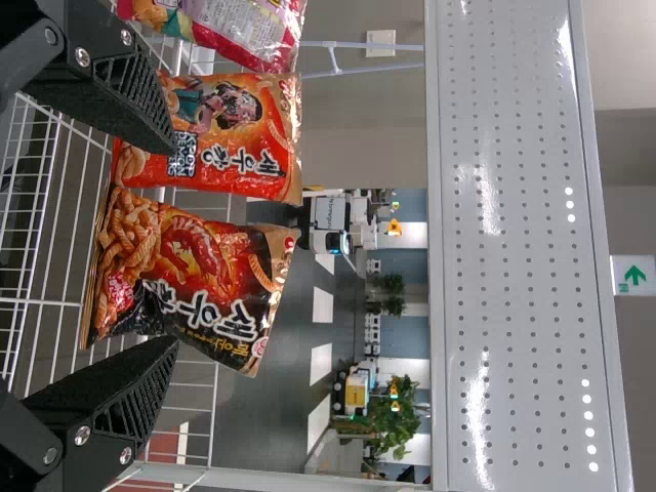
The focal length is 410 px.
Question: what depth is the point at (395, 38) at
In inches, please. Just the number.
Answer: 64.6

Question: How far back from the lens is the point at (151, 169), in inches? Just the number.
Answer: 17.3

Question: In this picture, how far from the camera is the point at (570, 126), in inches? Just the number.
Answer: 18.7

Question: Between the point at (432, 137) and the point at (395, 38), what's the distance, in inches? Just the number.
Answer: 53.6

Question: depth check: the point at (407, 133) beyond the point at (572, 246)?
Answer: Yes

